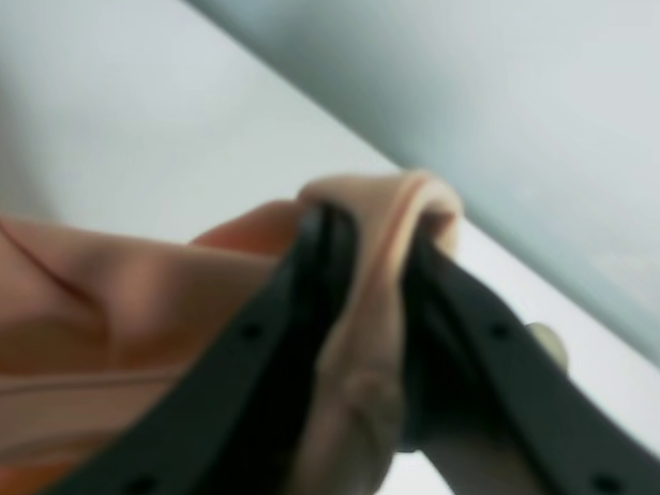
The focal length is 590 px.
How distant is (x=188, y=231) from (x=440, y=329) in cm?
37.8

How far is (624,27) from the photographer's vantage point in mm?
457

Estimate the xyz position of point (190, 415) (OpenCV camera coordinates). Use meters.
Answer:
(-0.016, 0.020, 0.070)

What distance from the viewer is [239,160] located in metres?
0.487

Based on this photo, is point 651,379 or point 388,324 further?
point 651,379

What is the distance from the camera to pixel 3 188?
0.399m

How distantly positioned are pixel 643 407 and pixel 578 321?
11.9 cm

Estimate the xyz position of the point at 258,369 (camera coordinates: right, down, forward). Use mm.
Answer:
(-9, 16, 77)

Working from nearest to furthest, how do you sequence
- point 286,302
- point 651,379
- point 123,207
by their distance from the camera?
point 286,302
point 123,207
point 651,379

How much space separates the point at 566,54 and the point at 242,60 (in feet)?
0.911

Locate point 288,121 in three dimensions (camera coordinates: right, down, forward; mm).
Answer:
(-34, -109, 524)

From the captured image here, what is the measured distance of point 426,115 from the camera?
1.961 ft

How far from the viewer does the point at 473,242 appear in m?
0.573

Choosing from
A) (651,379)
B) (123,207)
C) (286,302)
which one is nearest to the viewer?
(286,302)

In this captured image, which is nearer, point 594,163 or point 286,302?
point 286,302

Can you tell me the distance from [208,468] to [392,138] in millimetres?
596

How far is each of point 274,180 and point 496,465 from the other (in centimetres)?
43.8

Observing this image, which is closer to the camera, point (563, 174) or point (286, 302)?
point (286, 302)

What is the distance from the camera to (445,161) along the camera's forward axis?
0.628 metres

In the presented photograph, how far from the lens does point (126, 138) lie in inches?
17.73

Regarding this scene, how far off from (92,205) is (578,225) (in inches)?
18.67

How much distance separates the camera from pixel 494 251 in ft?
1.904

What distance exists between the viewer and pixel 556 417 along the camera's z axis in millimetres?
66
